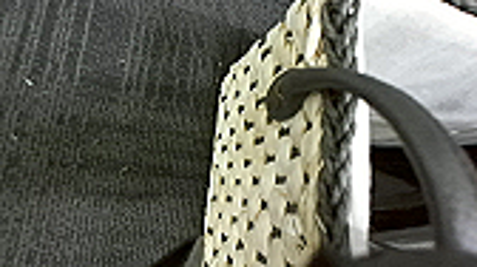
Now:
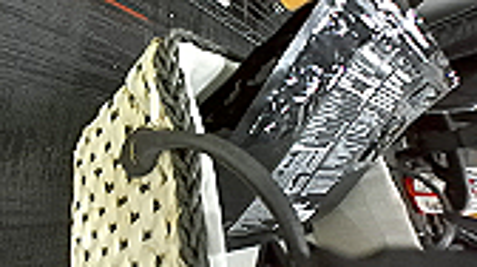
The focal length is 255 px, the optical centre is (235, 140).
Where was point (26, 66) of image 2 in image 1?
out of view
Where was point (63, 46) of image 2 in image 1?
out of view
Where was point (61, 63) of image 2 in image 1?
out of view
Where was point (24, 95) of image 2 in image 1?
out of view
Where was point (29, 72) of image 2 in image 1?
out of view
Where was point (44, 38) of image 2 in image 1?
out of view
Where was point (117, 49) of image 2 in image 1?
out of view
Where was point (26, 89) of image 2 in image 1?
out of view
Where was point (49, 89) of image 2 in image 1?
out of view
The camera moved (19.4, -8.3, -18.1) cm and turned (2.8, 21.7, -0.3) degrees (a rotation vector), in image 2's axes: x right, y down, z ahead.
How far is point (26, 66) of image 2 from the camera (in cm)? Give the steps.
Same point in image 1: out of view, so can't triangulate
Depth ~ 43.5 cm
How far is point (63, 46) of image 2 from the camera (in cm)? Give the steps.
Same point in image 1: out of view, so can't triangulate
Depth ~ 48.3 cm
